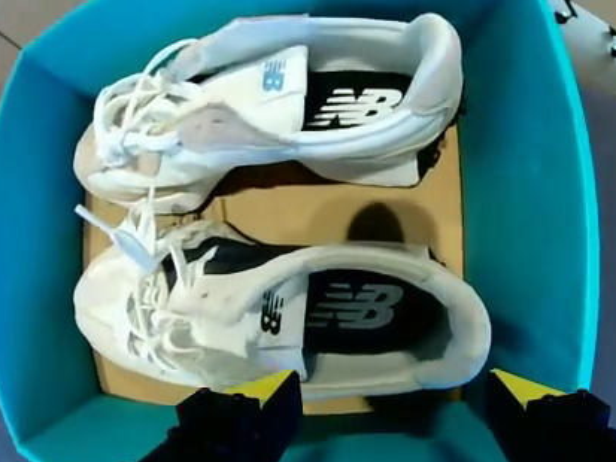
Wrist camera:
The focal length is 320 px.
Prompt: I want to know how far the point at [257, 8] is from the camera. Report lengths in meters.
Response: 0.168 m.

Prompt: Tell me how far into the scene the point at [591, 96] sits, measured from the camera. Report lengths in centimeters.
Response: 22.0 cm.

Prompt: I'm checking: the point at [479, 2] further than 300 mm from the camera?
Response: Nope.

